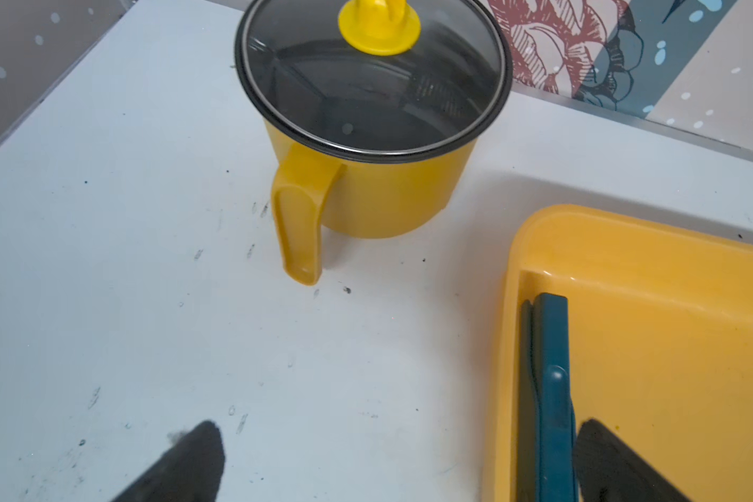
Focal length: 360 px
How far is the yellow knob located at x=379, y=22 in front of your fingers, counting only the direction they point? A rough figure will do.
roughly 17 centimetres
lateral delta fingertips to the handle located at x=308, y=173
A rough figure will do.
5 centimetres to the left
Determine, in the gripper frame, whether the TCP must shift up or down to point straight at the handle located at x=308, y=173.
up
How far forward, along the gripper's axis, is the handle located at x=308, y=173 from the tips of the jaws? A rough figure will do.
roughly 12 centimetres
